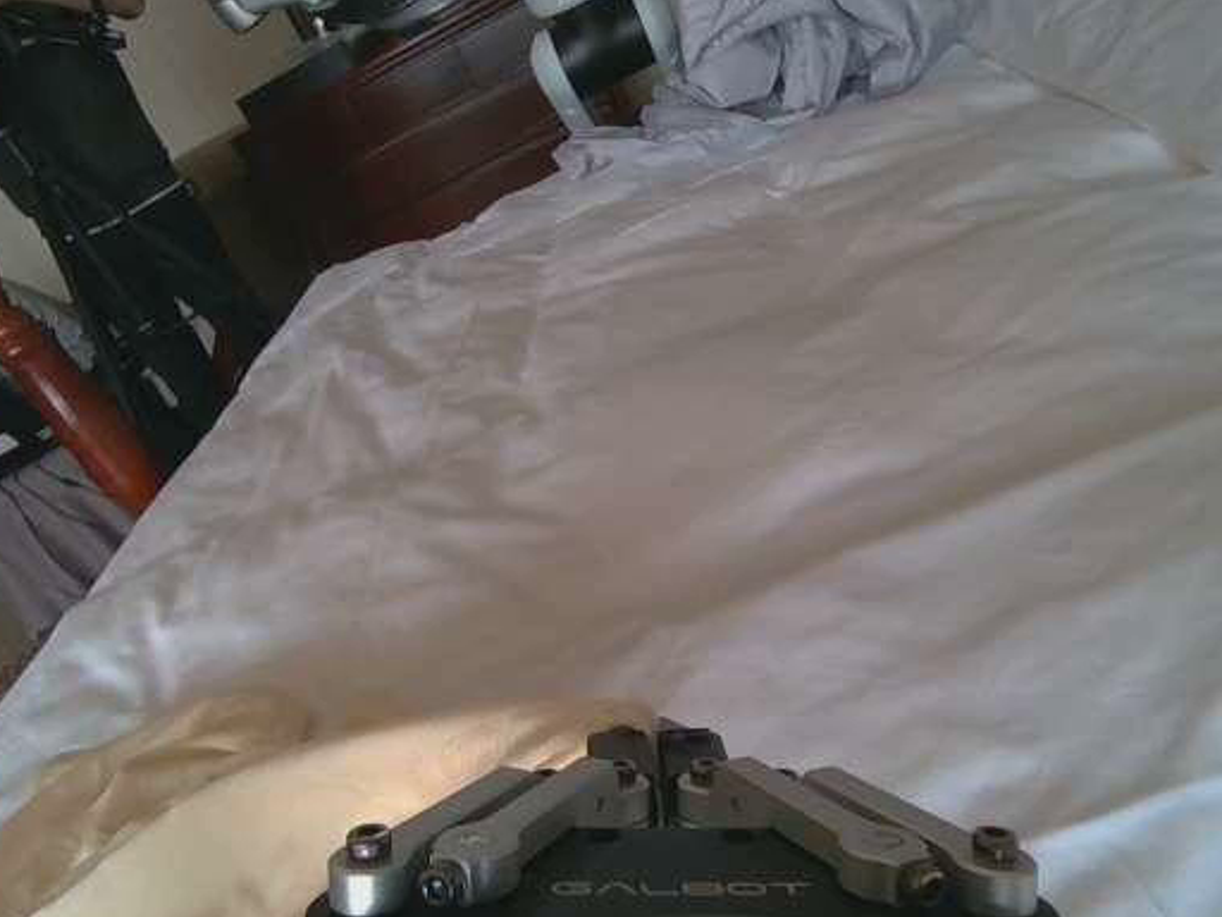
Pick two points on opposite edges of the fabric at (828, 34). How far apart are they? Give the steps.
Actual size ≈ 35.1 cm
Opposite edges: (681, 34), (955, 34)
Size in pixels = 955 − 681 = 274 px
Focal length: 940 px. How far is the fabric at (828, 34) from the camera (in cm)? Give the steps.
Distance = focal length × actual size ÷ size in pixels = 940 × 35.1 ÷ 274 = 120.4 cm
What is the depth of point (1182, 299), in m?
0.512
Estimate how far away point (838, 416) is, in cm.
58.0
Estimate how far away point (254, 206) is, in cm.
290.9
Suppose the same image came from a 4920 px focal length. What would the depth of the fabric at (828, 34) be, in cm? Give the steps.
Distance = focal length × actual size ÷ size in pixels = 4920 × 35.1 ÷ 274 = 630.3 cm
